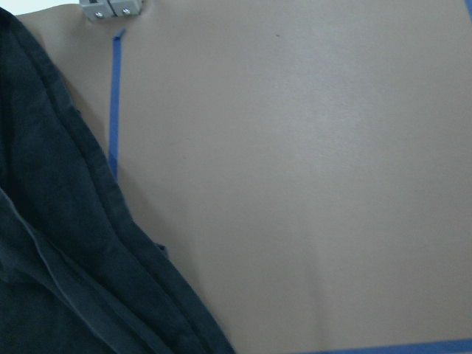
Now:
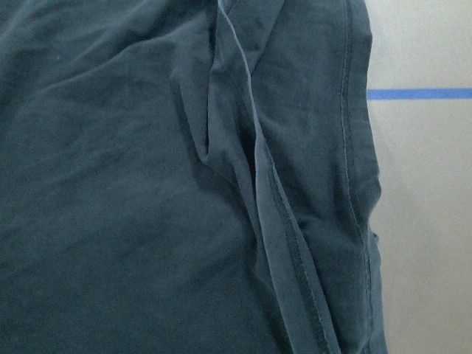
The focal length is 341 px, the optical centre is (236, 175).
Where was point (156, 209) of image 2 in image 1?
out of view
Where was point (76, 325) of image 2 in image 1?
out of view
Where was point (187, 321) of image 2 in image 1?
out of view
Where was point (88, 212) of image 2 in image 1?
out of view
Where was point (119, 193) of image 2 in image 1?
out of view
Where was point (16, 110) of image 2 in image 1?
out of view
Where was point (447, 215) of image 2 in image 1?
out of view
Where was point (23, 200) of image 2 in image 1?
out of view
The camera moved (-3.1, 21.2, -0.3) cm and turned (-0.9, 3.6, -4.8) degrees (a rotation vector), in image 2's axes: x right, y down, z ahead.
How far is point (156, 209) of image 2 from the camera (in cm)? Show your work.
Same point in image 1: out of view, so can't triangulate
Depth ≈ 24.5 cm
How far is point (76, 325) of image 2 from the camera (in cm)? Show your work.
Same point in image 1: out of view, so can't triangulate
Depth ≈ 22.0 cm
